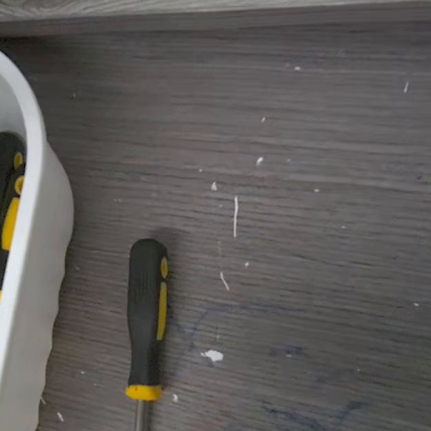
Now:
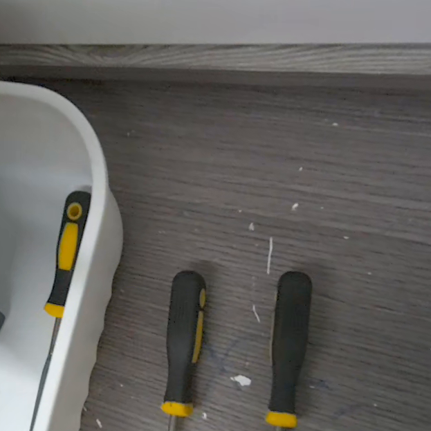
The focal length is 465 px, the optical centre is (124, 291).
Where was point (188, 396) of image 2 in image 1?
[155, 378]
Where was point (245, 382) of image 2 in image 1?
[217, 357]
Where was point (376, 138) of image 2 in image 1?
[342, 80]
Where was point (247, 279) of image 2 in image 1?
[212, 244]
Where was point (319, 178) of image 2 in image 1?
[284, 128]
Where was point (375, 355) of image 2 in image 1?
[355, 315]
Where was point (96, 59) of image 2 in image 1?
[31, 11]
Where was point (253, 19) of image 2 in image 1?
out of view
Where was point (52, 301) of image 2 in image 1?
out of view
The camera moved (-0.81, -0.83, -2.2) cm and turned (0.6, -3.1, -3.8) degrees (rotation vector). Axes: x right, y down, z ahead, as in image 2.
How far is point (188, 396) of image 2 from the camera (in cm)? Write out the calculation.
Match in image 1: (155, 378)
Lens distortion: small, but non-square pixels can throw off triangulation
Depth by eye: about 20.5 cm
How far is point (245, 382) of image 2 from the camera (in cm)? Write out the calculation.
Match in image 1: (217, 357)
Lens distortion: small, but non-square pixels can throw off triangulation
Depth by eye: about 20.9 cm
